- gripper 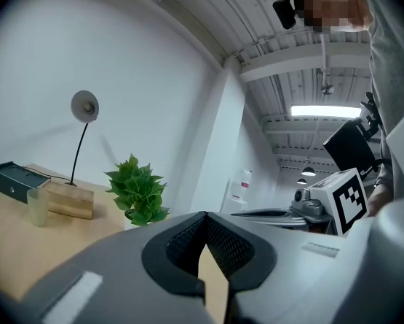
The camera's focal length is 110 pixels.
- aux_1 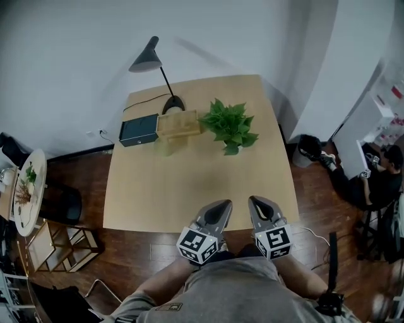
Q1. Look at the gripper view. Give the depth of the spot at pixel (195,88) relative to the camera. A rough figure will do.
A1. That's 114 cm.

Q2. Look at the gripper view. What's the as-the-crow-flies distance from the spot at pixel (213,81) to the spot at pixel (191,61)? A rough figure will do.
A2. Estimated: 41 cm.

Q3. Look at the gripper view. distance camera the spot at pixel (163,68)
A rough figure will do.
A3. That's 85 cm.

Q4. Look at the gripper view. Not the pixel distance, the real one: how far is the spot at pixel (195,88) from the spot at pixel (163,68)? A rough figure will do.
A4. 42 cm

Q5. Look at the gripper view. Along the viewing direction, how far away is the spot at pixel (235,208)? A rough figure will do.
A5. The depth is 135 cm.

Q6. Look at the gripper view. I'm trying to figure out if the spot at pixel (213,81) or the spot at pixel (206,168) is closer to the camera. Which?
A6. The spot at pixel (206,168) sits closer.

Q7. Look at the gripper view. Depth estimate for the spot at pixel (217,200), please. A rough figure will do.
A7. 123 cm from the camera.

